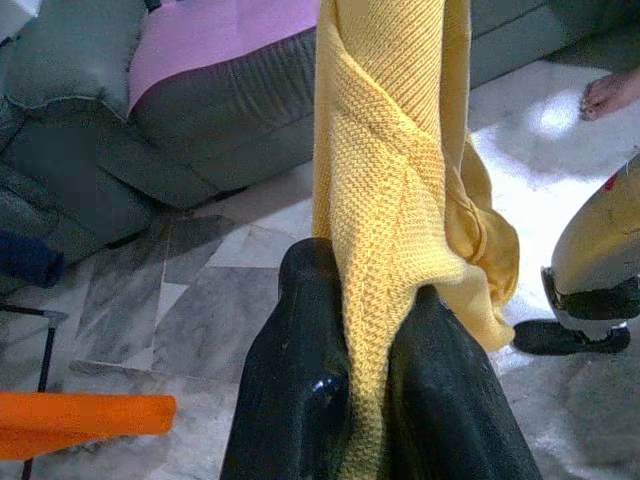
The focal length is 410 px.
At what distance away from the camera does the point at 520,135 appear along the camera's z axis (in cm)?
99.8

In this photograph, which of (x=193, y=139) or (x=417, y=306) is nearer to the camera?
(x=417, y=306)

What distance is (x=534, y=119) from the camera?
1.006 m

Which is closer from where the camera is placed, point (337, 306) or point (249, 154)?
point (337, 306)

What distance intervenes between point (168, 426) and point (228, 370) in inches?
6.53

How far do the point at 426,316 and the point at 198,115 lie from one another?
0.897 metres

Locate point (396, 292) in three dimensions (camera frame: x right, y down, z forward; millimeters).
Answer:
(11, 8, 63)

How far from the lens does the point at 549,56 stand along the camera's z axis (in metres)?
1.072

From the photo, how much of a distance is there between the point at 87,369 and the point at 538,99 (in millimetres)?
1373

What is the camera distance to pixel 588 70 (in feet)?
3.326

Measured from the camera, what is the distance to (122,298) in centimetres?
112.6

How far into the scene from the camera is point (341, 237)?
6.8 cm

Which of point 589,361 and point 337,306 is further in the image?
point 589,361

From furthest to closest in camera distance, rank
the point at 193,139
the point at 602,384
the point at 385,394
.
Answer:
the point at 193,139 → the point at 602,384 → the point at 385,394

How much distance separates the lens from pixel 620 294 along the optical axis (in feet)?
1.400

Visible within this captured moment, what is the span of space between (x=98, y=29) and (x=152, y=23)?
132mm

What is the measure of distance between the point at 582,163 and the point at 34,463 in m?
1.497

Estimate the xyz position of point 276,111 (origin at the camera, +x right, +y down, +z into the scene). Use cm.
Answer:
(-10.5, -29.2, 90.5)

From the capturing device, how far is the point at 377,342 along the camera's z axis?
0.201 ft

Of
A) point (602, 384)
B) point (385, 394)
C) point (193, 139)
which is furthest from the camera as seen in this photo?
point (193, 139)

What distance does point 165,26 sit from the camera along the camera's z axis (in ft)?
3.081

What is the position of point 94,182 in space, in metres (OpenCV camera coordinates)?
(-0.573, -0.147, 1.001)

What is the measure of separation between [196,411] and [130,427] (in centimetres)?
15.8
